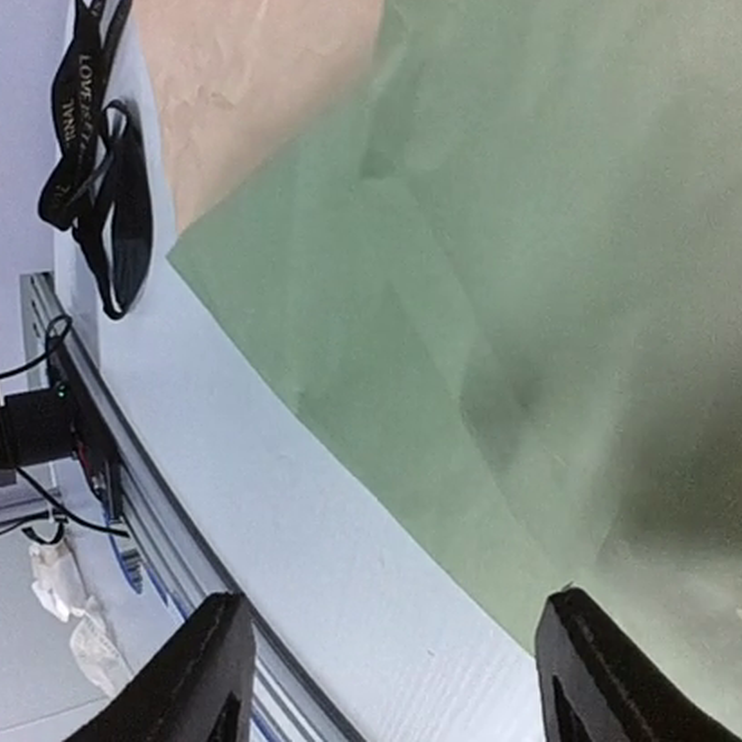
<question>Do you know how far the fingertips are from the tan paper seen at (259,29)?
a) 8.4 in b) 5.8 in</question>
<answer>a)</answer>
<question>how far left-right is the black ribbon seen at (87,190) relative to the hand
a) right: 8.9 in b) left: 8.9 in</question>
<answer>b)</answer>
